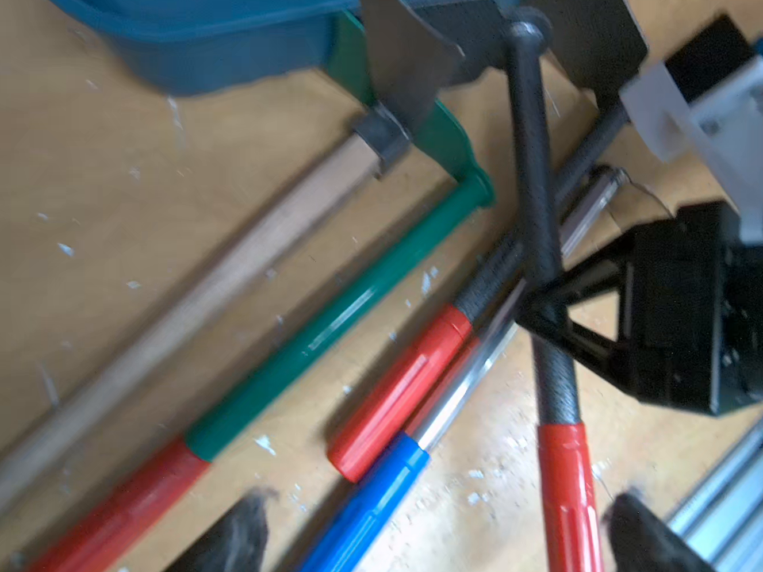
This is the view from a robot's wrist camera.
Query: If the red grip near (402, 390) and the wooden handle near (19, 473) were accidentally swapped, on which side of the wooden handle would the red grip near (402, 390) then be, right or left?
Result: left
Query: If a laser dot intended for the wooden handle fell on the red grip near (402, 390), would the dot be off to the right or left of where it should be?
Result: right
